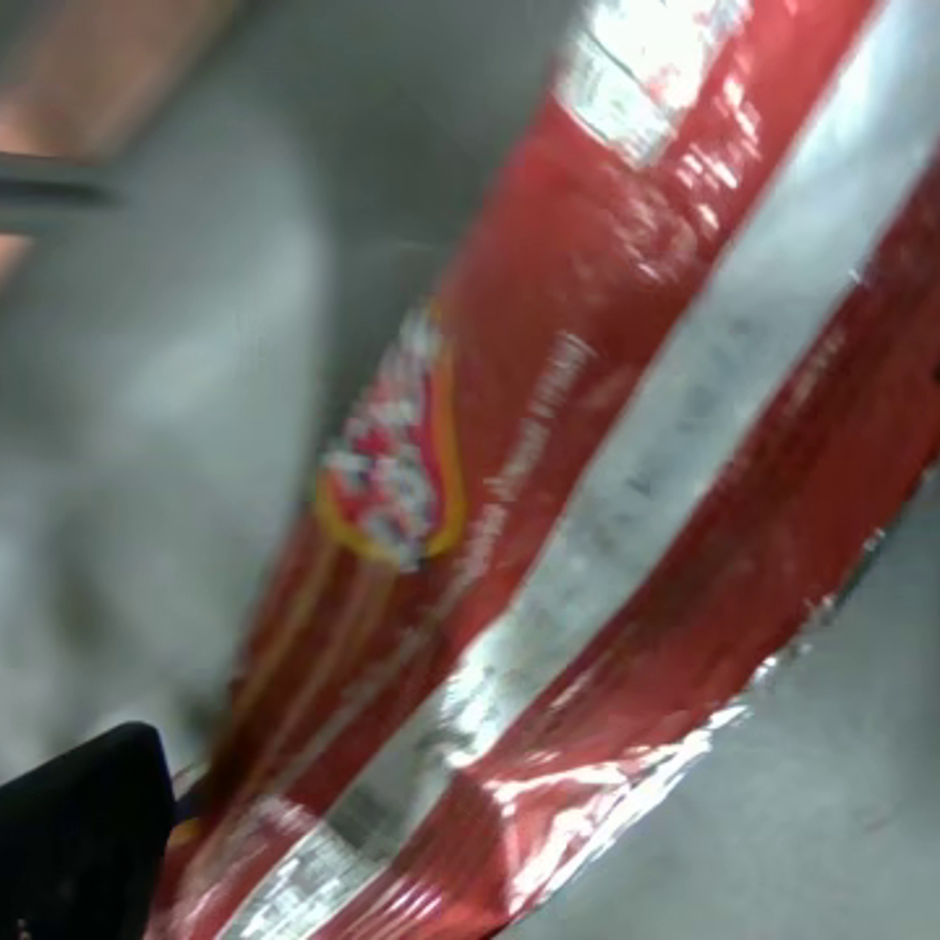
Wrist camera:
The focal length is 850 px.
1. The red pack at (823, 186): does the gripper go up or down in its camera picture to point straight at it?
up
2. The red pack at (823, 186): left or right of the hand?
right
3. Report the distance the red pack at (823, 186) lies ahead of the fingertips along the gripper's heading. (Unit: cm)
approximately 1.1 cm
